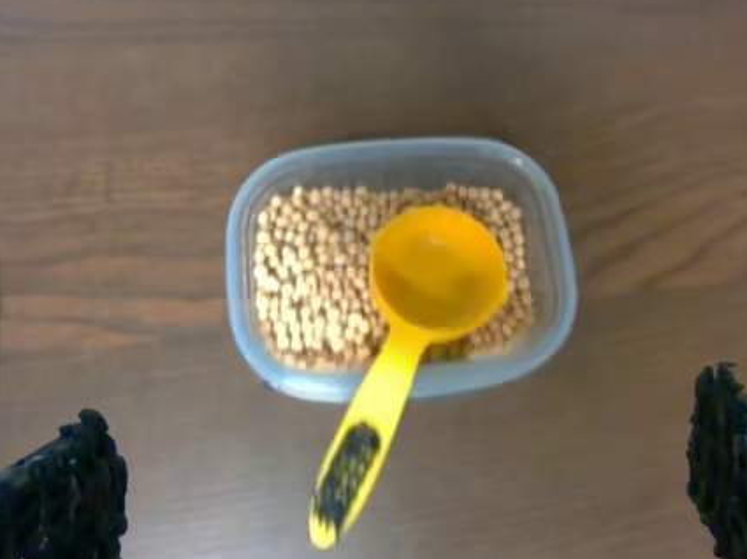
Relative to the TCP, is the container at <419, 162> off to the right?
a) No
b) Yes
b) Yes
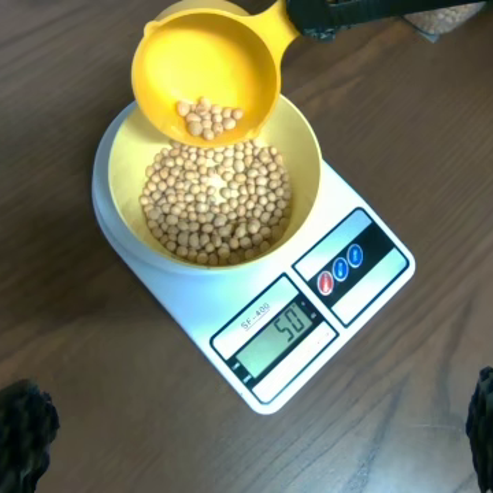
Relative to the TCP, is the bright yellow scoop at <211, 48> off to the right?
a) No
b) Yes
a) No
